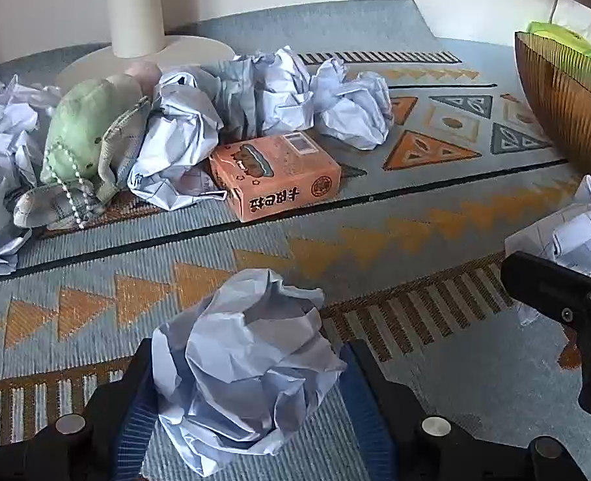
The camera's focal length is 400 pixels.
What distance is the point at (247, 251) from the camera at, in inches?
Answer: 7.1 in
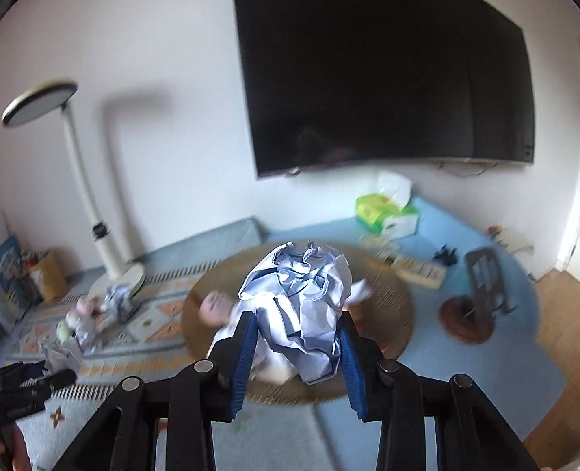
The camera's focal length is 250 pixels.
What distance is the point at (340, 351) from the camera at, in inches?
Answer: 4.0 in
